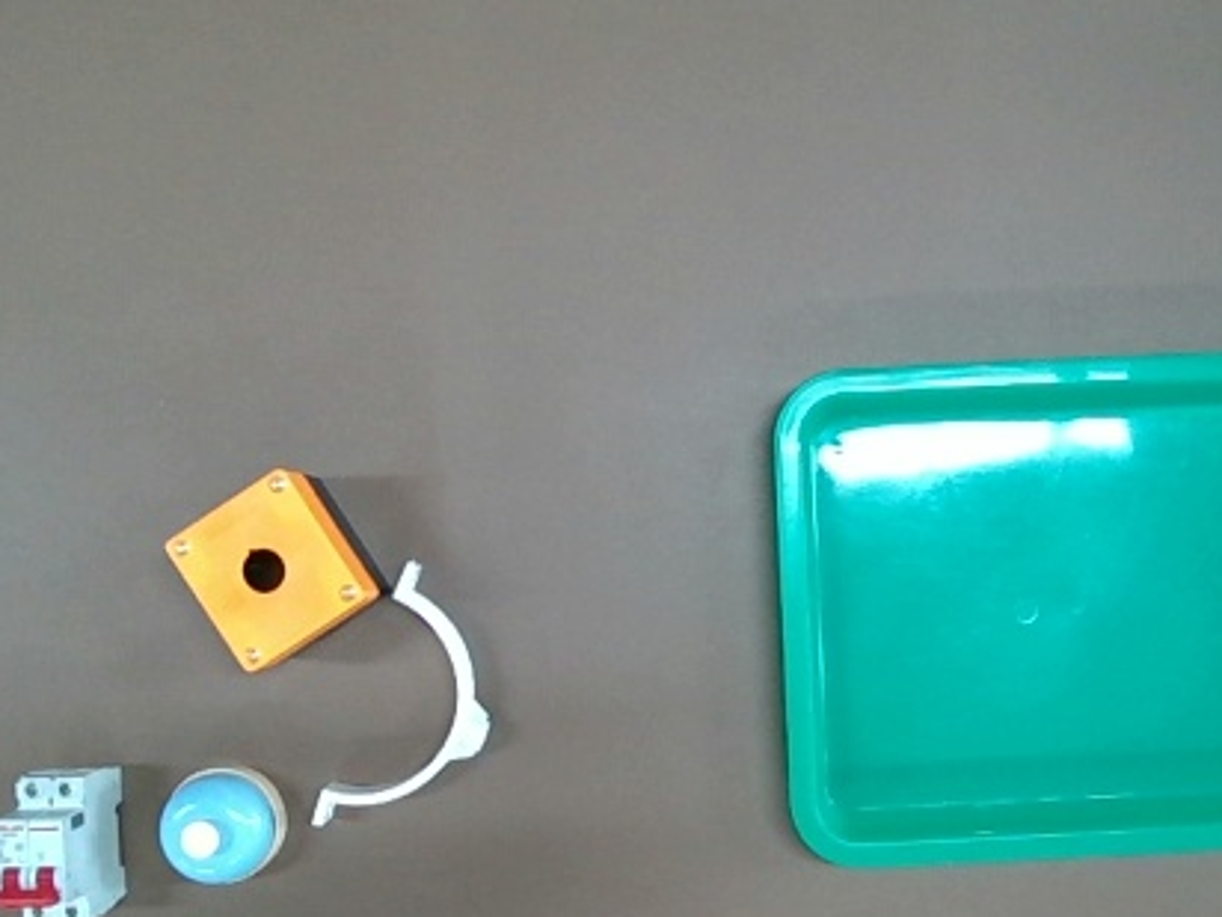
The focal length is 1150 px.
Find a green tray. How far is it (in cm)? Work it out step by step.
Location: (1095, 603)
Opposite edges: (1084, 361), (1107, 856)
Span in pixels = √((1107 - 1084)² + (856 - 361)²) = 496 px
Actual span ≈ 26.4 cm
Distance from the camera = focal length × actual span / span in pixels = 1150 × 26.4 / 496 = 61.2 cm
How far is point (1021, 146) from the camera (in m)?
0.62
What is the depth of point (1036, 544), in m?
0.63
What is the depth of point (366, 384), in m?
0.63
